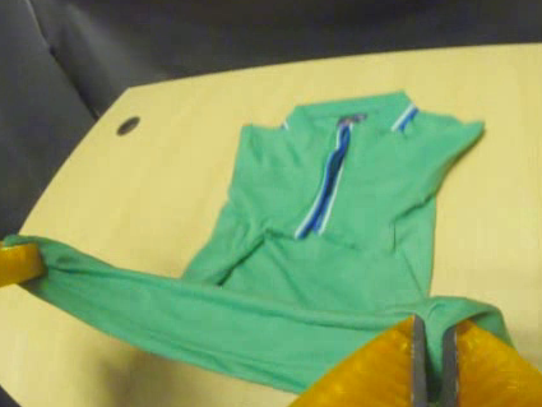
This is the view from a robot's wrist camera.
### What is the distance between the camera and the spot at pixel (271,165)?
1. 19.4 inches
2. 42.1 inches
1.

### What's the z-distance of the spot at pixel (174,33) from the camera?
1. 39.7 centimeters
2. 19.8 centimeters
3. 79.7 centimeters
3.

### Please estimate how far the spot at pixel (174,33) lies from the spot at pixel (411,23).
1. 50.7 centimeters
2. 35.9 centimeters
1.

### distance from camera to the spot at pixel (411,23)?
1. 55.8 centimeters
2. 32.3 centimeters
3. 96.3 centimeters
1.

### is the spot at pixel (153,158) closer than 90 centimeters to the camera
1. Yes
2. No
1.

